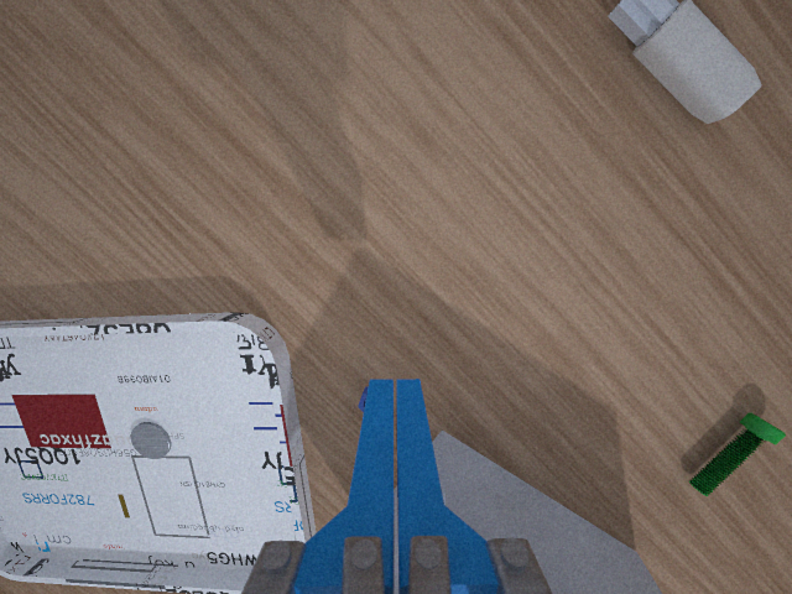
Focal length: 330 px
How far is it, along the gripper's heading, from the fingertips to the bolt at (735, 453) in centimetres?
=> 1.5 centimetres
How far should the end effector advance along its axis to be level with the coin at (151, 441) in centimetres?
=> 4.6 centimetres
whats the distance to the tray at (126, 496) from the gripper fingers
(Unit: centimetres)
=> 19.4 centimetres
In this wrist-cam shot, is the plug at (688, 56) on the left or the right side of the fingers?
=> right
How far away from the fingertips is the point at (741, 459) in centimetres?
=> 15.5 centimetres
If the gripper moves 9.5 centimetres in the direction it points, is it still short of the plug at (688, 56), or not? (yes/no)
=> no
